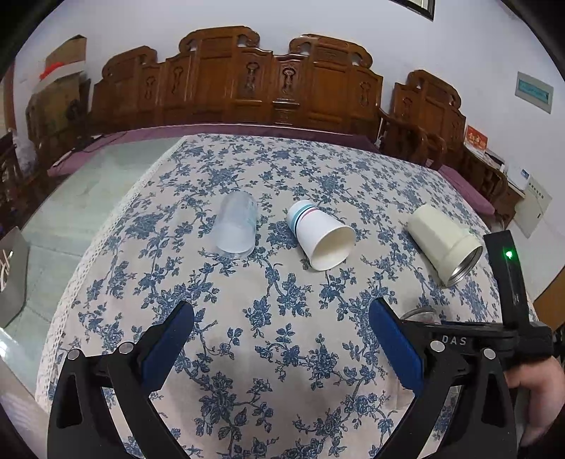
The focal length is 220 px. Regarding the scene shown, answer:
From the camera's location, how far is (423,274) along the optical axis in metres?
0.30

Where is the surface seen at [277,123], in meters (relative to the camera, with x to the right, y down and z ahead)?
(-0.028, -0.706, 1.184)

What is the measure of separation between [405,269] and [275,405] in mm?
271

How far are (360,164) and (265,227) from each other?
405 mm

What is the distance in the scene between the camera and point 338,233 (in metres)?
0.26

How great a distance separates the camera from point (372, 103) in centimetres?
110.0

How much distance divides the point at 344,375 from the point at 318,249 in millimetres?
158

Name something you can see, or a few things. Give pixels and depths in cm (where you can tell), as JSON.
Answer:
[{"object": "cream steel-lined flask", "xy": [443, 244], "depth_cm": 26.7}, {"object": "clear plastic cup", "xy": [236, 223]}, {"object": "white paper cup", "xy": [323, 235], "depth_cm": 24.6}]

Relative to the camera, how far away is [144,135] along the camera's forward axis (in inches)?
38.84

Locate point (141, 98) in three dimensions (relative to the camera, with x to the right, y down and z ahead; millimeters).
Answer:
(-973, -979, 1019)

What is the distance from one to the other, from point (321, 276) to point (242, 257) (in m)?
0.11

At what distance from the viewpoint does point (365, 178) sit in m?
0.52

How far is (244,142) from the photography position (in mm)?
599

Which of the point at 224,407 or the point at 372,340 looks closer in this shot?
the point at 224,407

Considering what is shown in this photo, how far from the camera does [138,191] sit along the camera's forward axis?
374 millimetres

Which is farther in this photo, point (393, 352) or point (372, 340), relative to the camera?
point (372, 340)

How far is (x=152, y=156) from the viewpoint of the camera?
50.9 cm

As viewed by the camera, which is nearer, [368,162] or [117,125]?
[368,162]
